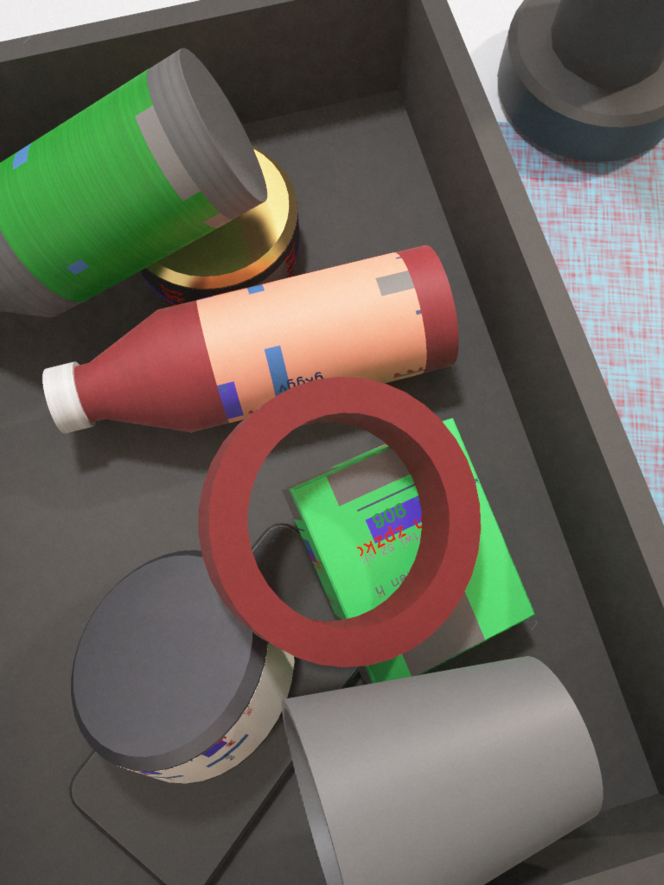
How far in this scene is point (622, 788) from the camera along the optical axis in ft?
1.036

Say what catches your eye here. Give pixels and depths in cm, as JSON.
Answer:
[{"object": "bottle", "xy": [265, 346], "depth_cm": 31.7}]

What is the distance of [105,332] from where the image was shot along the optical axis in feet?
1.244

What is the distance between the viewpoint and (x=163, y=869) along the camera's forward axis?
11.77 inches

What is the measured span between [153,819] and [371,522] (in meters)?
0.150

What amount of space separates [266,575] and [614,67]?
0.301 meters

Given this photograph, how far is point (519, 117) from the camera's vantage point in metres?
0.409

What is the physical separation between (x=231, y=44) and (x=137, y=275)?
12.1 cm

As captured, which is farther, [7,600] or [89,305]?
[89,305]

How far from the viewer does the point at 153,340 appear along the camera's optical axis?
31.7 cm

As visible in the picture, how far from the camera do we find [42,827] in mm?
311

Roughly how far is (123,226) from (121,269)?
24 millimetres

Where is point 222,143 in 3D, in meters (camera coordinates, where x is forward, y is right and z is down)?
(0.290, -0.042, -0.115)

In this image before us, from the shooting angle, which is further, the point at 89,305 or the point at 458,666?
the point at 89,305

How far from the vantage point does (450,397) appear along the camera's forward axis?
0.369 meters

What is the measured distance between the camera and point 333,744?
0.733 feet

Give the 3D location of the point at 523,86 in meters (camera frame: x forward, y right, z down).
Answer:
(0.393, 0.100, -0.186)

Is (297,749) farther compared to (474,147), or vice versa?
(474,147)
